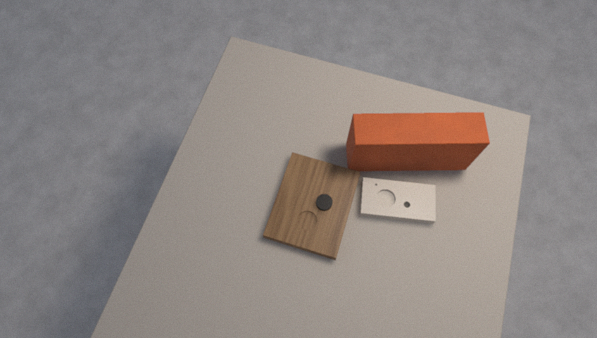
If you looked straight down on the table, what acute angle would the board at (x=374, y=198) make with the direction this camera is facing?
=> 84 degrees
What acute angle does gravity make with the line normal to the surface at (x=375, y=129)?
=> 0 degrees
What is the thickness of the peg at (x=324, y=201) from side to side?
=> 1.0 inches
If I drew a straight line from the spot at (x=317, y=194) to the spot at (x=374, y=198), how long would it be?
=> 3.6 inches
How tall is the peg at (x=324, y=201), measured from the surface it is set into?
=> 0.3 inches
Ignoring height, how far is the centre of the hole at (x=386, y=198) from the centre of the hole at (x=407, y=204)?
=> 1.3 inches
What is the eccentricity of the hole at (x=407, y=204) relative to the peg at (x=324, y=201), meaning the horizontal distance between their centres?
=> 5.2 inches
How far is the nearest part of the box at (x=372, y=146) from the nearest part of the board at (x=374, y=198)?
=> 0.6 inches
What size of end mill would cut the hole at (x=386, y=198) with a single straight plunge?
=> 1.2 inches
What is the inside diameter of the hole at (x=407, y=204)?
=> 0.4 inches
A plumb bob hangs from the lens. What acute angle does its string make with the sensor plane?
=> 67 degrees
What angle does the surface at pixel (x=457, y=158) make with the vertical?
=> 0 degrees
